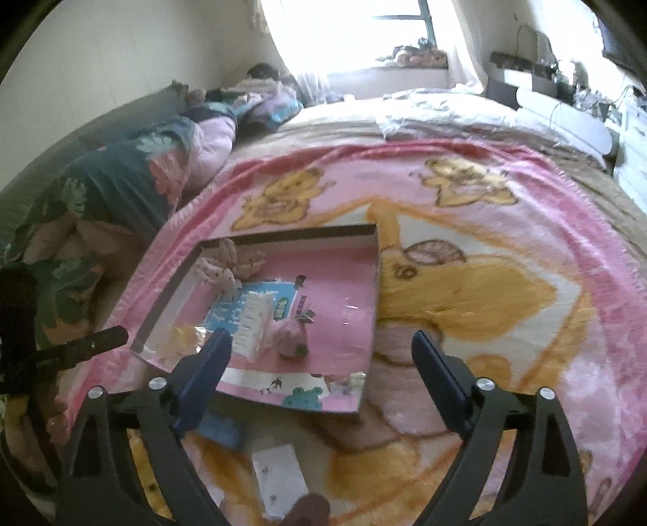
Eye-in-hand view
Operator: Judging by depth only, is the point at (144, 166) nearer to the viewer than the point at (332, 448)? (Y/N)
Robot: N
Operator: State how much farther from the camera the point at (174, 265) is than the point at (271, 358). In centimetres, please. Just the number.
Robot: 18.6
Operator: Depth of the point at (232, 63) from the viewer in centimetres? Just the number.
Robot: 191.8
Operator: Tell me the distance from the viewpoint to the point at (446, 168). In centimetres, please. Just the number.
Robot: 44.0
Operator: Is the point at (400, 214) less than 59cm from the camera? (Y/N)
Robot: Y
